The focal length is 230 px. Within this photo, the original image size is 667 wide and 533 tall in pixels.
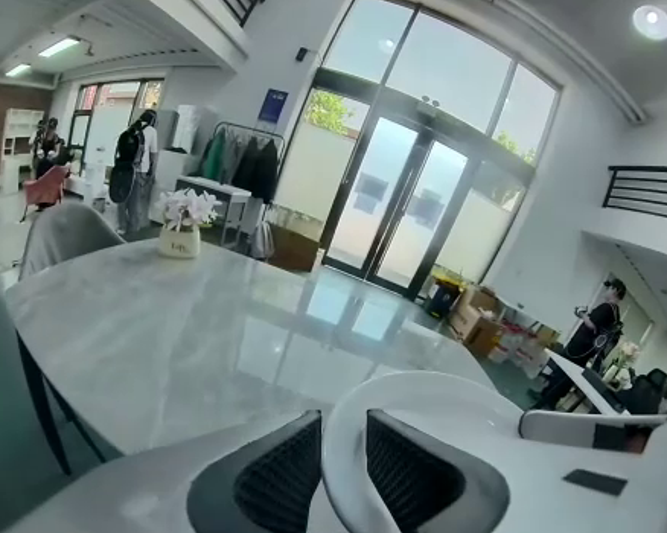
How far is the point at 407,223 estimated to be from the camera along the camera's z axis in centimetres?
323.5

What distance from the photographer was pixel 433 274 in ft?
10.978

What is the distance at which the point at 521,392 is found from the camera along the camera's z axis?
1.935 meters

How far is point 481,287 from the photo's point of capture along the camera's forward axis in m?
2.902

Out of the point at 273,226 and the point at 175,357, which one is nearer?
the point at 175,357

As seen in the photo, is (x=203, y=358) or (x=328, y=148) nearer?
(x=203, y=358)

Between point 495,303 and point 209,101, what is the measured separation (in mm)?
4786

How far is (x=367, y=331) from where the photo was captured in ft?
1.947

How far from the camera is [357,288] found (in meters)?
3.046

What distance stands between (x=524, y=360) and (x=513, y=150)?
3.099 metres

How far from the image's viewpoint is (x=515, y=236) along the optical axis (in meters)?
2.801

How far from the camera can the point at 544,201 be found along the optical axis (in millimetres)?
2614

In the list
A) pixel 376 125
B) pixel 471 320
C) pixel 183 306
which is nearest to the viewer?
pixel 183 306

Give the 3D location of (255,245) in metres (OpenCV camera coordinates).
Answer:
(-0.949, -0.262, 2.739)

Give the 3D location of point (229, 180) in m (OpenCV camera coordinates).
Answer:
(-1.325, -1.125, 2.782)

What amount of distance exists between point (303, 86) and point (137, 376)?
3.499m

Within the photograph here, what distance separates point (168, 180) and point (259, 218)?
4.423ft
